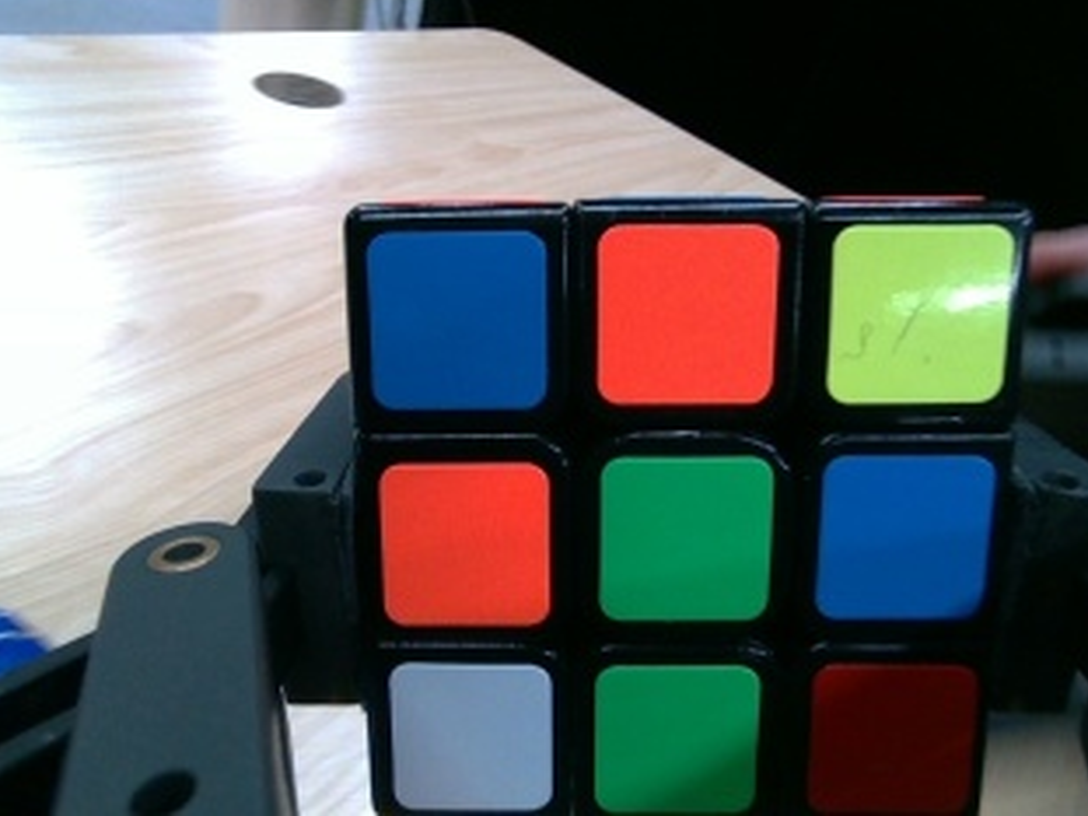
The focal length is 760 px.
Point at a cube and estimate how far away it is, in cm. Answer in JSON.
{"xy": [690, 541], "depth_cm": 7.1}
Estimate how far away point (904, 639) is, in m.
0.07
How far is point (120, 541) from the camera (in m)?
0.19
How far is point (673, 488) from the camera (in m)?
0.07
